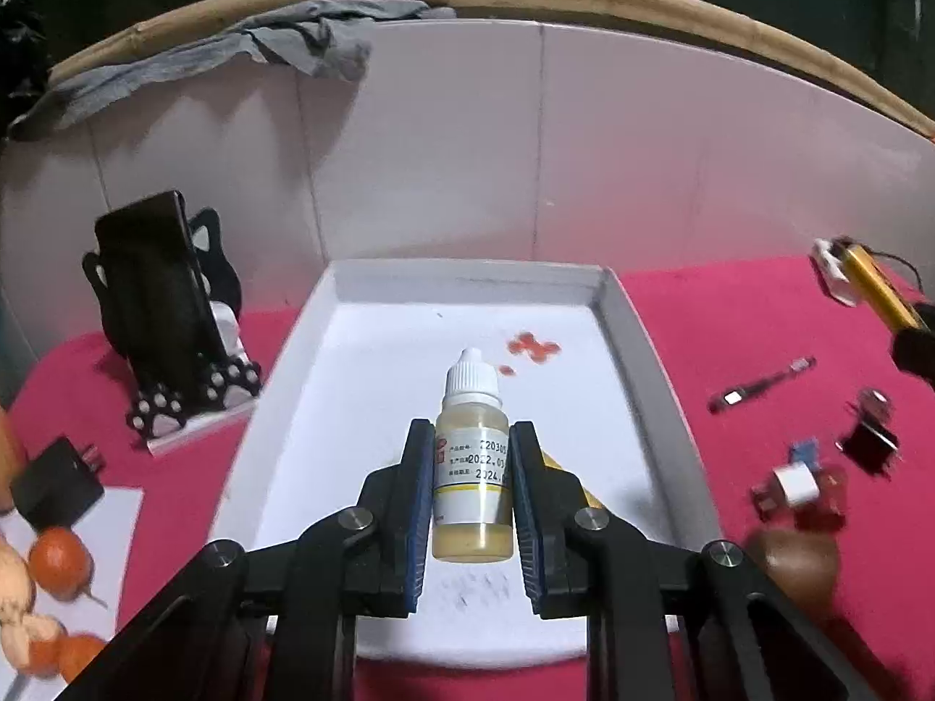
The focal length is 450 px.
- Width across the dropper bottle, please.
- 0.018 m
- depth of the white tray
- 0.281 m
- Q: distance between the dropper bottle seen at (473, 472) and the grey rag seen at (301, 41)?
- 0.323 m
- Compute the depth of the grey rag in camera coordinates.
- 0.266 m
